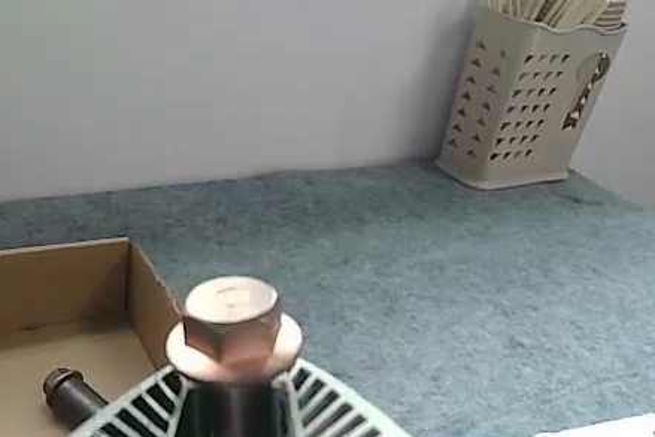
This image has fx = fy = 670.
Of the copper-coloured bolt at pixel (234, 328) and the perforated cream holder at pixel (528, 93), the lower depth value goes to the copper-coloured bolt.
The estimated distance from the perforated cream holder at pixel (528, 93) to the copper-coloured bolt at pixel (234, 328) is 67.8 cm.
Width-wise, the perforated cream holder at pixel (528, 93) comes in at 15.3 cm.
